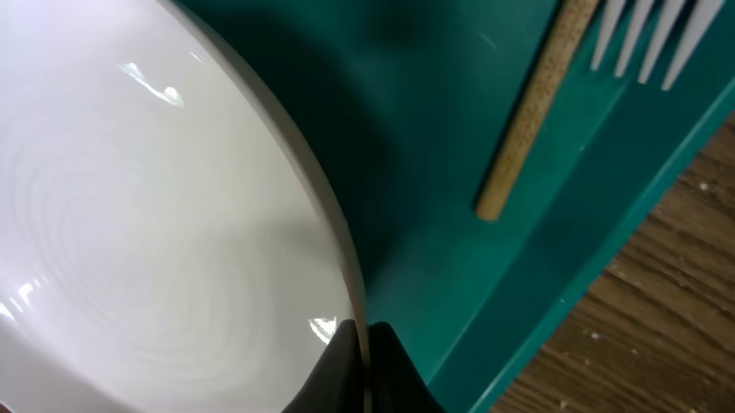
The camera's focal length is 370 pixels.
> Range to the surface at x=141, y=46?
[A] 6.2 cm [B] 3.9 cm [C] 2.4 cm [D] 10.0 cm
[D]
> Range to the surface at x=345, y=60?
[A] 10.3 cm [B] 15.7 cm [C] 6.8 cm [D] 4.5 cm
[A]
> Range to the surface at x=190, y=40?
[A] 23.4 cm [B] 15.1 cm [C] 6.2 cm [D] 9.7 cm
[D]
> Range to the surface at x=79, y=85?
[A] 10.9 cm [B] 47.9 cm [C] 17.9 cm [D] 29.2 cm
[A]
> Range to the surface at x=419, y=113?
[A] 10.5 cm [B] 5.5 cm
[A]
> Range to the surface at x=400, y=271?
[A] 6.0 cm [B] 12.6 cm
[B]
